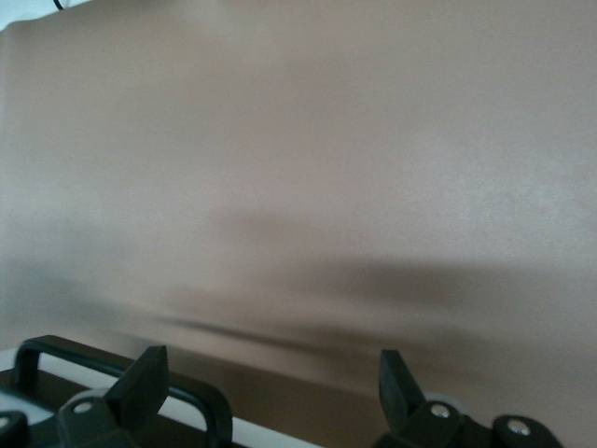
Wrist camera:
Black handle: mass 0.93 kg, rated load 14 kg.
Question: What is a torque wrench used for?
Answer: A torque wrench is used to tighten a bolt or nut to a set torque.

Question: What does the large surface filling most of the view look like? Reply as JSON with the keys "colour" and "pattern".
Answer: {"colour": "beige-brown", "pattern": "plain"}

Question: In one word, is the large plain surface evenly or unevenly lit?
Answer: Unevenly

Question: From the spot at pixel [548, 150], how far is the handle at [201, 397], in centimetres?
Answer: 27.0

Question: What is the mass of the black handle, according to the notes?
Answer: The notes give the black handle's mass as 0.93 kg.

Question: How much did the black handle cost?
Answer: I can't tell what the handle cost from a photo.

